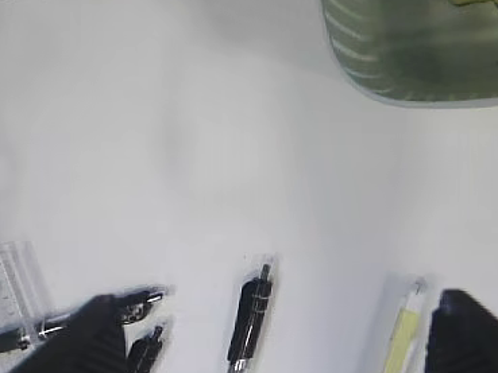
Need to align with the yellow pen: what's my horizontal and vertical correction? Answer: right by 69mm, down by 145mm
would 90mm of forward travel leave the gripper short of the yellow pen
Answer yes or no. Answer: yes
